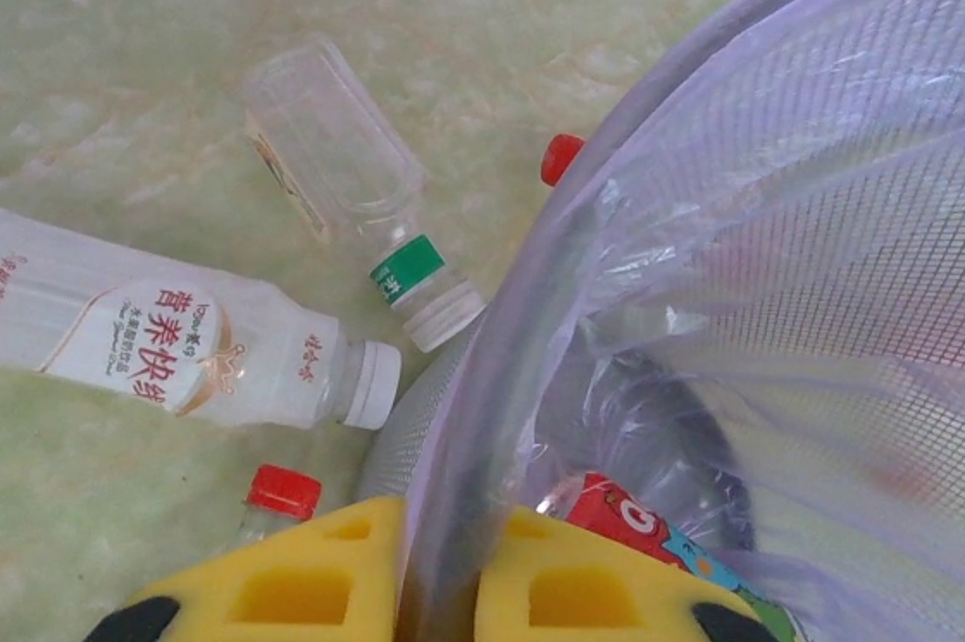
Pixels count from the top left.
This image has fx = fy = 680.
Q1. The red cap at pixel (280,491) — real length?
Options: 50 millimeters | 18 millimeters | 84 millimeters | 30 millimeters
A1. 30 millimeters

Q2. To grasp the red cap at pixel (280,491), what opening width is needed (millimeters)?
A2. 18 millimeters

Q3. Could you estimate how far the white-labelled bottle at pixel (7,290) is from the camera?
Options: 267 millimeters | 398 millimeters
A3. 267 millimeters

